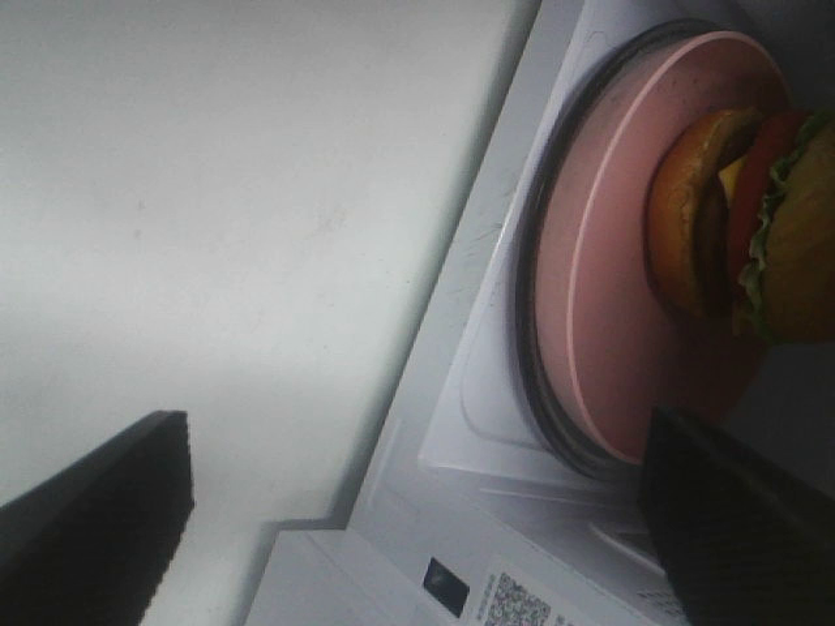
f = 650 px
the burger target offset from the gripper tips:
right: 14 cm; up: 0 cm; forward: 17 cm
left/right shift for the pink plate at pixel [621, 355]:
right: 11 cm
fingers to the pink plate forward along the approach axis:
19 cm
